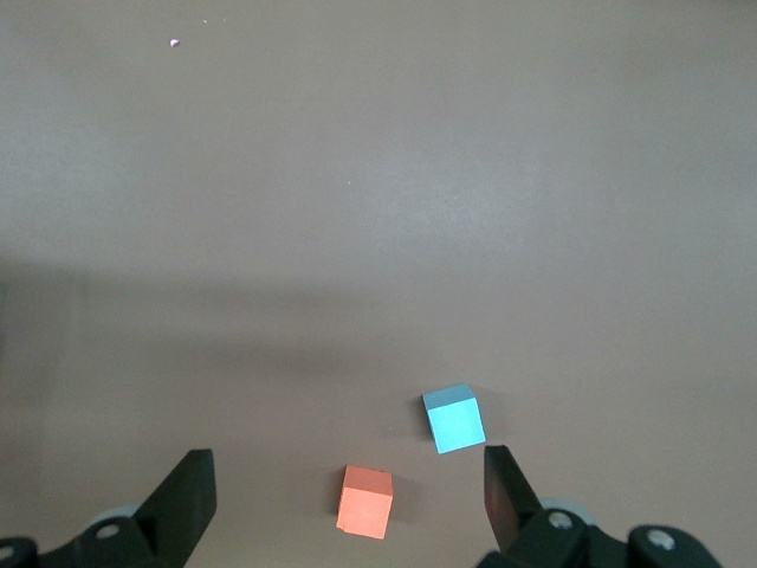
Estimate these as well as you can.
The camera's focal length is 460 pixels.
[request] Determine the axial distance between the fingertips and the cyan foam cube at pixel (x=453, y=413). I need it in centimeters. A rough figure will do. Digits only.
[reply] 38
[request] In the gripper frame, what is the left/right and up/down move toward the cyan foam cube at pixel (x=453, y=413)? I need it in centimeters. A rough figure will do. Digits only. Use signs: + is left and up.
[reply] (-10, -14)
